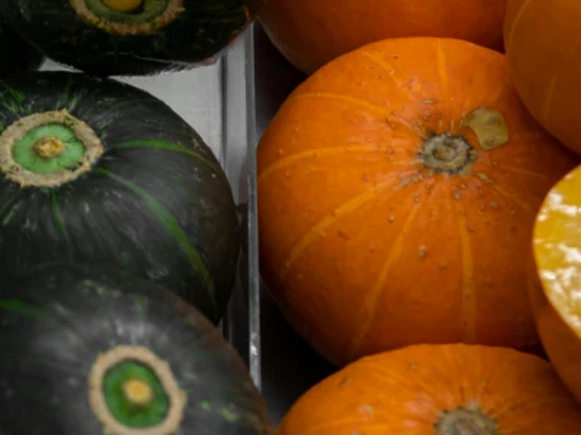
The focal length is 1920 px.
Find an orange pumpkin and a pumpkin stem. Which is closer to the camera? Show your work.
Orange pumpkin: pixel (403, 201), depth ≈ 107.3 cm
Pumpkin stem: pixel (135, 395), depth ≈ 84.3 cm
Compare the depths: 84.3 < 107.3
Closer: pumpkin stem
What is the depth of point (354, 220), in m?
1.077
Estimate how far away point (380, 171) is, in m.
1.085
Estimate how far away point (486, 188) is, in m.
1.076
